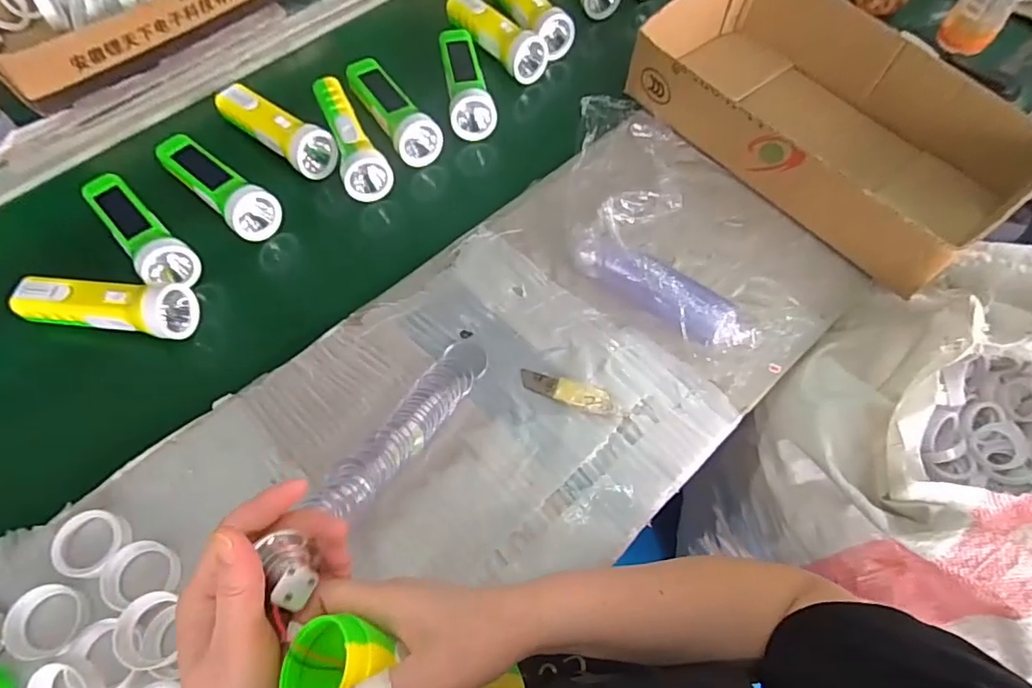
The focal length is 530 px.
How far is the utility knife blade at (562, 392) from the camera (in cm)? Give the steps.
Edge pixels: (520, 376), (614, 408)
Physical span: about 9.5 cm
Apparent span = sqrt((614 - 520)^2 + (408 - 376)^2) = 99 px
Distance from the camera = focal length * physical span / apparent span = 530 * 9.5 / 99 = 50.9 cm
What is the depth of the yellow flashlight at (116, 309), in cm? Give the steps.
Edge pixels: (8, 304), (201, 313)
Physical span: about 19.1 cm
Apparent span = sqrt((201 - 8)^2 + (313 - 304)^2) = 193 px
Distance from the camera = focal length * physical span / apparent span = 530 * 19.1 / 193 = 52.5 cm
